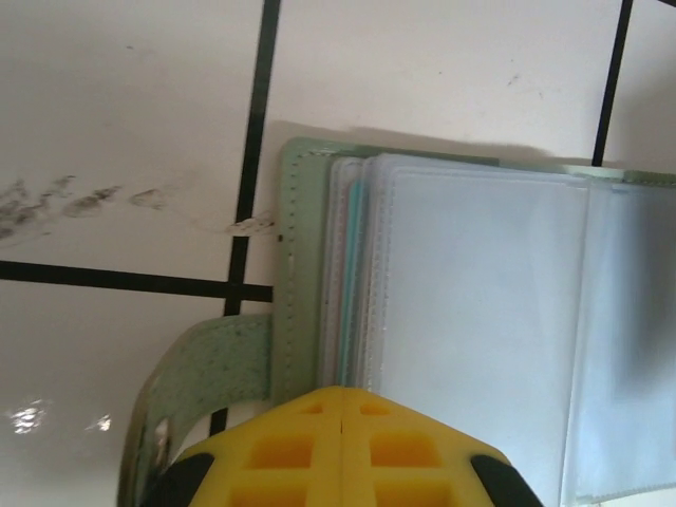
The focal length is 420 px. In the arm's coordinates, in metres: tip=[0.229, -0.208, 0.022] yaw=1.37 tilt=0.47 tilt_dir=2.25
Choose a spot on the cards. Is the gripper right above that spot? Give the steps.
Cards: pixel (357, 254)
Going straight down, the gripper lands at: (325, 384)
Error right in the image ≈ 0.005 m
Error up in the image ≈ 0.035 m
Image right, in the arm's axes = (cos(yaw), sin(yaw)) = (cos(1.37), sin(1.37)) = (0.199, 0.980)
Image up, in the arm's axes = (-sin(yaw), cos(yaw)) = (-0.980, 0.199)
Move = error right · image right + error up · image up = 0.005 · (0.199, 0.980) + 0.035 · (-0.980, 0.199) = (-0.033, 0.012) m
Goal = tip + move = (0.229, -0.208) + (-0.033, 0.012) = (0.196, -0.196) m
Distance to move = √((-0.033)² + 0.012²) = 0.035 m
Lined up (within 0.02 m)? 0.035 ≥ 0.02, so no
